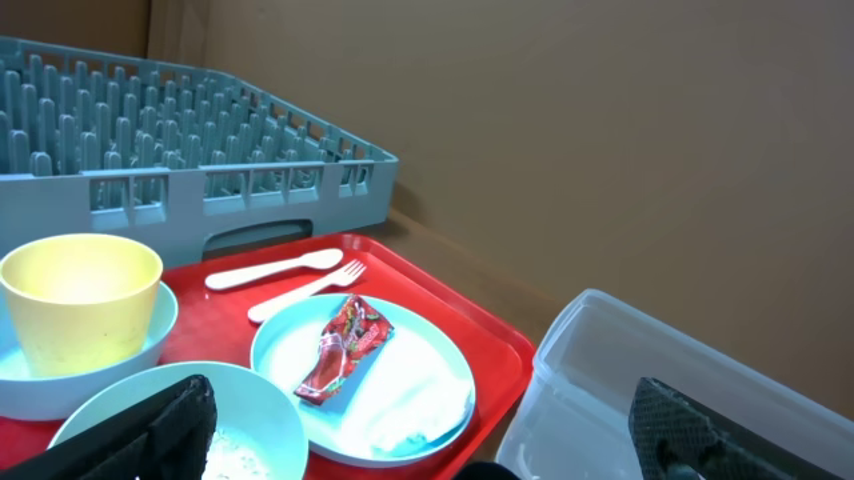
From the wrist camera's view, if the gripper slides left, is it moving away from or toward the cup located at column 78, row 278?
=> Toward.
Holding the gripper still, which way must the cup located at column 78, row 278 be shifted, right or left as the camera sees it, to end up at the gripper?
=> Right.
